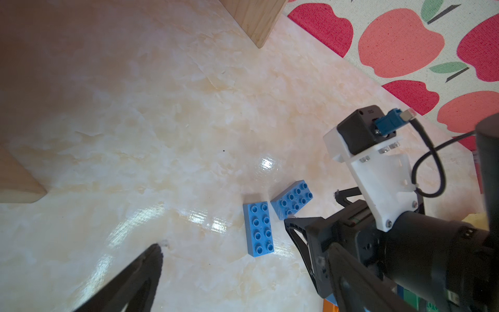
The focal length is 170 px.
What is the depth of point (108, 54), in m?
0.24
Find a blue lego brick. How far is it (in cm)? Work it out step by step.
Pixel: (258, 239)
Edge pixels: (245, 231), (270, 228)
Apparent size = √((270 − 245)² + (231 − 228)²) = 25 px
Real size ≈ 3.5 cm
Distance from the camera = focal length × real size / apparent size = 170 × 3.5 / 25 = 23.8 cm
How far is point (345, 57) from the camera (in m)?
0.49
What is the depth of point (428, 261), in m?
0.12
